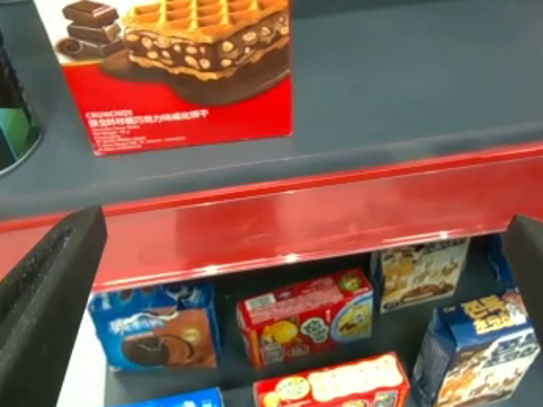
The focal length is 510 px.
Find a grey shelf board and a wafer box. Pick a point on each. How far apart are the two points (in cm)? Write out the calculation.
Grey shelf board: pixel (443, 69), depth ≈ 27.5 cm
Wafer box: pixel (171, 36), depth ≈ 20.0 cm
Difference across the image ≈ 13.4 cm
Depth difference = 27.5 − 20.0 = 7.5 cm
Straight-line distance = √(difference across the image² + depth difference²) = √(13.4² + 7.5²) = 15.4 cm
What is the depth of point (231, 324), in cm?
63.5
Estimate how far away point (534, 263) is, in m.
0.11
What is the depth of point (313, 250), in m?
0.25
